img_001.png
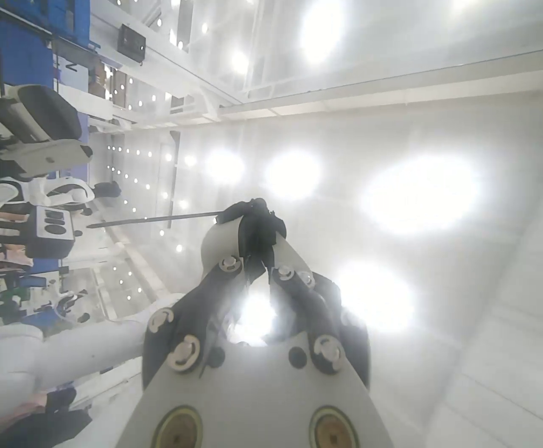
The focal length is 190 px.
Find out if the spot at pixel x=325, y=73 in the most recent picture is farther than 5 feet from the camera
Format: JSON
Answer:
{"value": true}
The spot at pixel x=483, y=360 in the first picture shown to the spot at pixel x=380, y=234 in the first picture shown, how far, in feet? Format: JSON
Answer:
{"value_ft": 6.8}
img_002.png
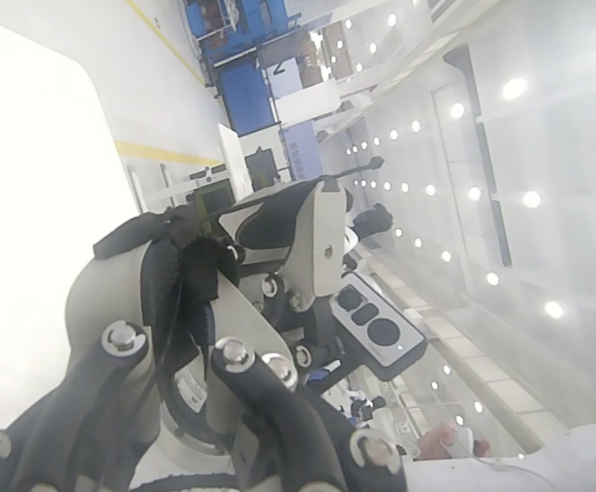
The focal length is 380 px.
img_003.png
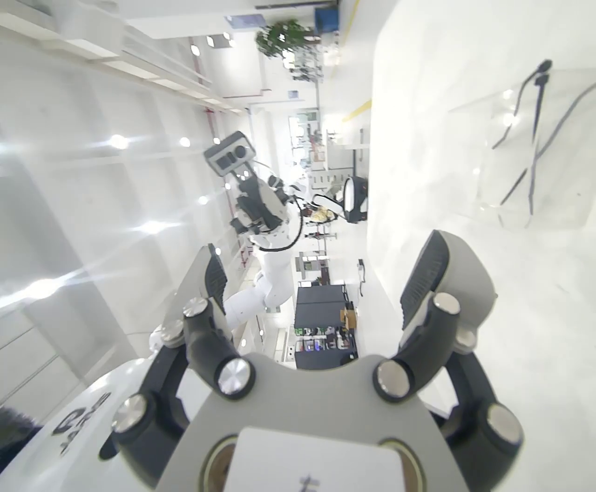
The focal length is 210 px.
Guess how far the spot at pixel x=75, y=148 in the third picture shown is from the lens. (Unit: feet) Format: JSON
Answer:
{"value_ft": 11.3}
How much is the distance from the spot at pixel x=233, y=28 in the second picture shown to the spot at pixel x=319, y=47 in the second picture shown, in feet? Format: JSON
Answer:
{"value_ft": 5.6}
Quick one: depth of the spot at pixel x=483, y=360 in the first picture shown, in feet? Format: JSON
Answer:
{"value_ft": 8.6}
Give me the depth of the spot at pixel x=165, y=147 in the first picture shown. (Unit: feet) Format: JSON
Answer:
{"value_ft": 20.5}
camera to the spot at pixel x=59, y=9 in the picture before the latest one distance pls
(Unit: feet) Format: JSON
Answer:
{"value_ft": 6.2}
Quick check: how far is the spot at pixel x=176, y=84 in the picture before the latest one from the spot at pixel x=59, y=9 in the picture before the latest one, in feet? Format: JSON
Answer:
{"value_ft": 7.2}
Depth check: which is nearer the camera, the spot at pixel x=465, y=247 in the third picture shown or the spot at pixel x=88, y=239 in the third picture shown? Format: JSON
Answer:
{"value": "spot at pixel x=465, y=247 in the third picture shown"}
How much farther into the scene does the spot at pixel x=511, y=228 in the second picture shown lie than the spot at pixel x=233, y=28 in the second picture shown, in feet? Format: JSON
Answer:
{"value_ft": 3.8}
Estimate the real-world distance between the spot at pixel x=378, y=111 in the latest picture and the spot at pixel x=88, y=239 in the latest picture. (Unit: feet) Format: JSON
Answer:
{"value_ft": 16.4}
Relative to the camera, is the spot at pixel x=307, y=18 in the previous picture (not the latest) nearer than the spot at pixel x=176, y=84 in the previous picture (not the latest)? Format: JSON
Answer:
{"value": false}
